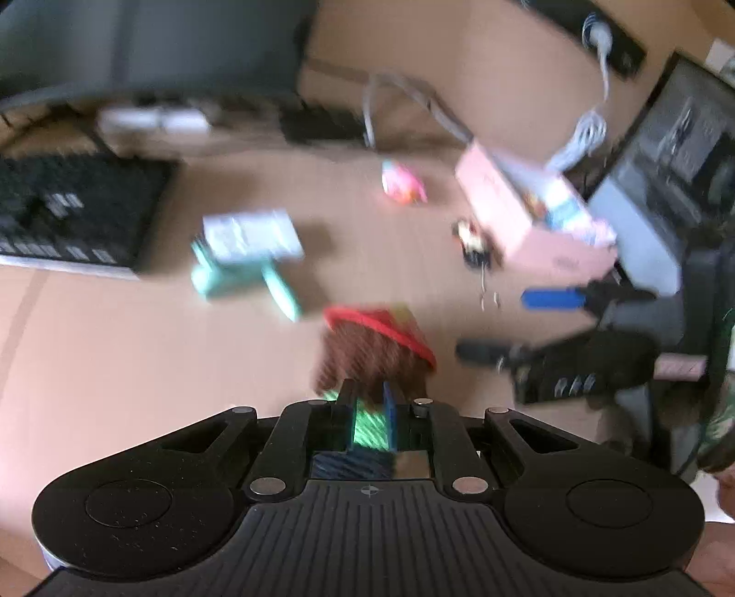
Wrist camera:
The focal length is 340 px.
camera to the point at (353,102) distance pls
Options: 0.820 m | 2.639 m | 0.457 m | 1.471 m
0.457 m
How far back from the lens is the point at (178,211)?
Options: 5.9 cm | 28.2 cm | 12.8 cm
28.2 cm
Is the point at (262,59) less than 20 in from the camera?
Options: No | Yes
Yes
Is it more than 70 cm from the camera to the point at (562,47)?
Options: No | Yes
No
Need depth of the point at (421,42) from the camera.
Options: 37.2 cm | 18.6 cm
37.2 cm
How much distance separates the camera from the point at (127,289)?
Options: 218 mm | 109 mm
218 mm
